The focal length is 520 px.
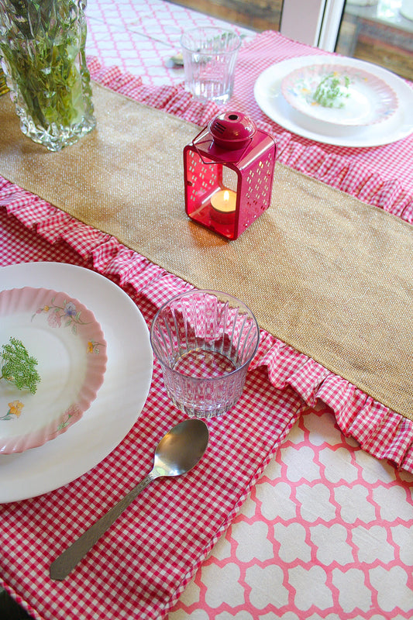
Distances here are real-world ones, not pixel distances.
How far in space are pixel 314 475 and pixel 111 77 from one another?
106 cm

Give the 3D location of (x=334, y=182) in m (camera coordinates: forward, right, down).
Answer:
(1.04, 0.25, -0.25)

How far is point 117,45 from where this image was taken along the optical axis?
146cm

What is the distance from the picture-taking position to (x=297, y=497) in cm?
66

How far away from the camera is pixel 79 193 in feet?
3.35

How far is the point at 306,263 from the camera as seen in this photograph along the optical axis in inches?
35.3

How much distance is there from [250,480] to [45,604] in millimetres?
267

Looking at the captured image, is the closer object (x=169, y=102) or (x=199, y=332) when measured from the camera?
(x=199, y=332)

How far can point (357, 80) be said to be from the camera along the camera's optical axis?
1243 millimetres

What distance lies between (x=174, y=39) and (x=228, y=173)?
69 centimetres

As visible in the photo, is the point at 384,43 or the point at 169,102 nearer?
the point at 169,102

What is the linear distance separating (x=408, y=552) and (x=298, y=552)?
0.42 feet

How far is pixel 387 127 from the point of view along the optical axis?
1.15 m

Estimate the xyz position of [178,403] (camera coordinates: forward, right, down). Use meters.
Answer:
(0.71, -0.04, 0.13)

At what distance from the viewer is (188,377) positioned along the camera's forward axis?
2.07 feet

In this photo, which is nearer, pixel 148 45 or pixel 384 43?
pixel 148 45

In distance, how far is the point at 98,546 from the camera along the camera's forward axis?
603 mm

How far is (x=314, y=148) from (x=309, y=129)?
87mm

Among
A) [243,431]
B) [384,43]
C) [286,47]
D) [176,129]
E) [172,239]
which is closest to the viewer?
[243,431]

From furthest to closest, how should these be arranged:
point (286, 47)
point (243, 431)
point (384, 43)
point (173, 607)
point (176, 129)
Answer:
point (384, 43)
point (286, 47)
point (176, 129)
point (243, 431)
point (173, 607)

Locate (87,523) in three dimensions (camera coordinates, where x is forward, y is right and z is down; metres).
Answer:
(0.62, -0.14, 0.25)

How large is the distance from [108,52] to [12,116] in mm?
410

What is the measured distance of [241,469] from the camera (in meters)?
0.66
